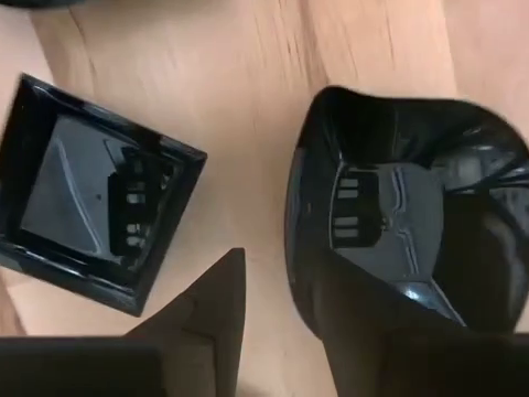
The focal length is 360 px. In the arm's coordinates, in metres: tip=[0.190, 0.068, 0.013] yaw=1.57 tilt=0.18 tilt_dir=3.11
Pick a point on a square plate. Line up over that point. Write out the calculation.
Square plate: at (87, 210)
Going straight down, the gripper lands at: (279, 252)
Offset right in the image: about -0.067 m
Offset up in the image: about 0.012 m
Image right, in the arm's axes = (cos(yaw), sin(yaw)) = (cos(1.57), sin(1.57)) = (0.001, 1.000)
Image up, in the arm's axes = (-sin(yaw), cos(yaw)) = (-1.000, 0.001)
Move = offset right * image right + offset up * image up = -0.067 * (0.001, 1.000) + 0.012 * (-1.000, 0.001) = (-0.012, -0.067) m
Target = tip + move = (0.190, 0.068) + (-0.012, -0.067) = (0.178, 0.001) m
Distance to move = sqrt((-0.012)^2 + (-0.067)^2) = 0.068 m
Lined up already (within 0.02 m)? 0.068 >= 0.02, so no
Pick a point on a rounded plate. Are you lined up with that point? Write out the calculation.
Rounded plate: at (411, 210)
Going straight down, the gripper lands at: (279, 252)
Offset right in the image: about 0.046 m
Offset up in the image: about 0.013 m
Image right, in the arm's axes = (cos(yaw), sin(yaw)) = (cos(1.57), sin(1.57)) = (0.001, 1.000)
Image up, in the arm's axes = (-sin(yaw), cos(yaw)) = (-1.000, 0.001)
Move = offset right * image right + offset up * image up = 0.046 * (0.001, 1.000) + 0.013 * (-1.000, 0.001) = (-0.013, 0.046) m
Target = tip + move = (0.190, 0.068) + (-0.013, 0.046) = (0.177, 0.114) m
Distance to move = sqrt((-0.013)^2 + 0.046^2) = 0.048 m
Lined up (within 0.02 m)? 0.048 >= 0.02, so no
